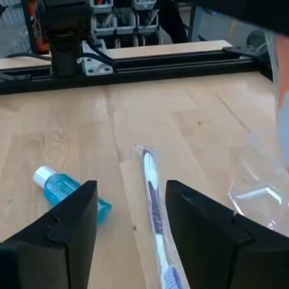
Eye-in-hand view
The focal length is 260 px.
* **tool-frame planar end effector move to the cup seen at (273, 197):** 16.1 cm right; 8.7 cm down.
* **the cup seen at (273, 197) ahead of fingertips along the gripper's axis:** 13.4 cm.
